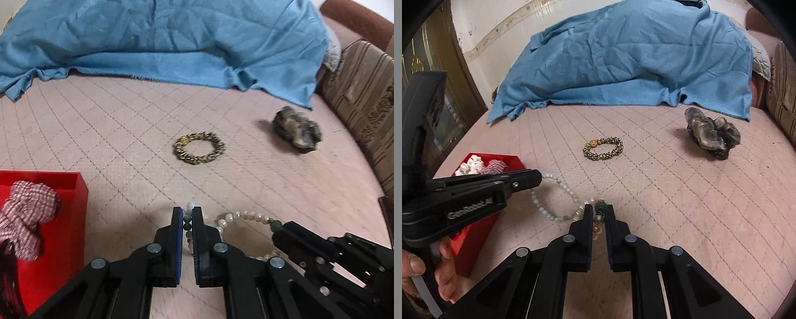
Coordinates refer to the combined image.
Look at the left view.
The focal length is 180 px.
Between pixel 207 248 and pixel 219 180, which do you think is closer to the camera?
pixel 207 248

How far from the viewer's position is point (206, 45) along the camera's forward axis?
34.7cm

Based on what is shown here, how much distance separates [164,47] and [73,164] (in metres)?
0.301

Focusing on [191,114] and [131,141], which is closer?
[131,141]

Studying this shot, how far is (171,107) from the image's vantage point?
28.4 centimetres

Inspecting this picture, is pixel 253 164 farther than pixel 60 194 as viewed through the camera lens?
Yes

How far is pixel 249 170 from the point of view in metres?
0.243

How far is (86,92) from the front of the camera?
0.268 m

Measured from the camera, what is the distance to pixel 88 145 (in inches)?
8.01

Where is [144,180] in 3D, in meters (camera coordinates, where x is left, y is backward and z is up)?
(0.059, -0.196, -0.024)

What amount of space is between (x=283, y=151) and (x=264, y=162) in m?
0.056

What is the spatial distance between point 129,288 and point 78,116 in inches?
10.47

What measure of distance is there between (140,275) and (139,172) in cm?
15.2

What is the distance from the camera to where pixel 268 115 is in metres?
0.343

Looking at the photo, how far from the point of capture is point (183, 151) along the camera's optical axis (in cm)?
22.4

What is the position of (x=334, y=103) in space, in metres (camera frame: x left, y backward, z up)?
(-0.504, -0.496, 0.211)

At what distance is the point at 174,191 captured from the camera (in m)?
0.197
